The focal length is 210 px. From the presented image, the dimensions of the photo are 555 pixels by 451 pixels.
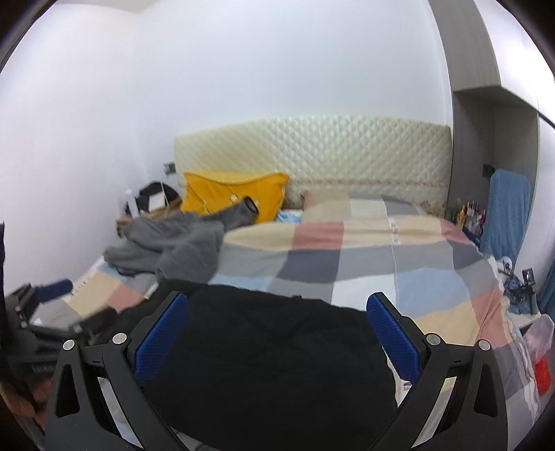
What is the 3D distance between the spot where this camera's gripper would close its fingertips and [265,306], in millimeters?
231

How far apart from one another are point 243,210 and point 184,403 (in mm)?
847

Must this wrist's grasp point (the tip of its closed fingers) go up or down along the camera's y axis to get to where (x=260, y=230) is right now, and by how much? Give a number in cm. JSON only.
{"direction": "up", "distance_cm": 4.1}

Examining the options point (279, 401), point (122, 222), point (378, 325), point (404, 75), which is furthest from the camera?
point (122, 222)

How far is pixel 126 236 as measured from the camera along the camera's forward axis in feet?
2.851

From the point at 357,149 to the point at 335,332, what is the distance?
962 mm

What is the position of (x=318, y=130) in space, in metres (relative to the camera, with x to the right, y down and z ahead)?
(0.229, -0.527, 1.011)

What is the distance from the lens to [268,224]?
844 millimetres

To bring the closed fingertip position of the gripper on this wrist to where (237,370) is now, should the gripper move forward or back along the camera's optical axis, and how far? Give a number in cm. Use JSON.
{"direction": "forward", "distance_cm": 11.1}

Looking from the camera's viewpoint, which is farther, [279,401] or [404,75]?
[404,75]

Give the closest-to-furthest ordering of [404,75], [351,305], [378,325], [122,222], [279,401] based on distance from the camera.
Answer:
1. [378,325]
2. [279,401]
3. [351,305]
4. [404,75]
5. [122,222]

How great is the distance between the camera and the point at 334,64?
881 mm

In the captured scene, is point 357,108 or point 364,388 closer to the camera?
point 364,388

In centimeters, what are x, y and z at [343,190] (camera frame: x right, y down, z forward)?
(35.6, -21.0, 105.2)

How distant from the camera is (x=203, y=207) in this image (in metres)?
1.129

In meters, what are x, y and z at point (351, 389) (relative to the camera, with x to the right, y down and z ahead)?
(0.102, 0.211, 0.213)

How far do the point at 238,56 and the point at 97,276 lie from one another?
4.671 ft

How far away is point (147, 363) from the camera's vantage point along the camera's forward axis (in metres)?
0.065

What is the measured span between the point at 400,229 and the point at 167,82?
1738mm

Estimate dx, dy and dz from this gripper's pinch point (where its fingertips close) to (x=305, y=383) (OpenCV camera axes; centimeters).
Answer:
(3.9, 16.2, 9.5)

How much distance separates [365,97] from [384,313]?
1.214 m

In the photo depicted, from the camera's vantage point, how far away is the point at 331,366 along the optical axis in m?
0.246

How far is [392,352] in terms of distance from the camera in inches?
3.08

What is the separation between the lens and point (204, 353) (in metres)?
0.260

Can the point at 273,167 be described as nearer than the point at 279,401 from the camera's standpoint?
No

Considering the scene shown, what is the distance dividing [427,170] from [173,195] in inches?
67.00

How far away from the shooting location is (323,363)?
9.78 inches
